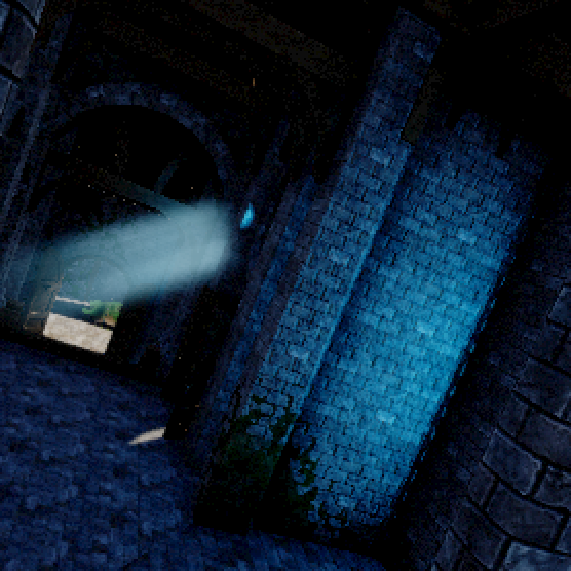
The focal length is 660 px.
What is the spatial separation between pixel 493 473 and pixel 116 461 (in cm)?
864

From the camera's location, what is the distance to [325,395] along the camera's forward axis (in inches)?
392

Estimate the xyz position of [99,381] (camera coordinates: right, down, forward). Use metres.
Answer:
(-3.84, 2.11, 14.26)

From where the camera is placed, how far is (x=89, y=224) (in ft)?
86.2

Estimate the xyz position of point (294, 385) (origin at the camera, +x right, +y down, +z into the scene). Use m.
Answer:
(0.17, 1.50, 9.51)

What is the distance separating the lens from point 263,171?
1469cm

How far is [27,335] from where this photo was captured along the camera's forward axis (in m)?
14.7

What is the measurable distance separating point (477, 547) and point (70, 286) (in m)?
47.5

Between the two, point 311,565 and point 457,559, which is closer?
point 457,559

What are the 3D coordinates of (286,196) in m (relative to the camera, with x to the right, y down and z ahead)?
(0.08, -1.48, 11.66)

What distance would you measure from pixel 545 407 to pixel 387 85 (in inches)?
271

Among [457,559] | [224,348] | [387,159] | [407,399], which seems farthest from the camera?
[224,348]

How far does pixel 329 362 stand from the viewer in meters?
9.87

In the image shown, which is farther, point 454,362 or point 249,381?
point 454,362

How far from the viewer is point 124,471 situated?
10.5 metres

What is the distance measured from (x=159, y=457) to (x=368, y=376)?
4079 mm

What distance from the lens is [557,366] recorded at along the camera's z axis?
3035 millimetres

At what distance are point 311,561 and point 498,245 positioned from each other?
571 centimetres

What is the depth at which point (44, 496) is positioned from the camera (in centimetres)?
888

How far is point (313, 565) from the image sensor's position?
9.64 metres

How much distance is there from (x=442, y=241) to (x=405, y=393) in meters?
2.46

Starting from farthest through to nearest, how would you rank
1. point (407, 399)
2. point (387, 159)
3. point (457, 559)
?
point (407, 399)
point (387, 159)
point (457, 559)
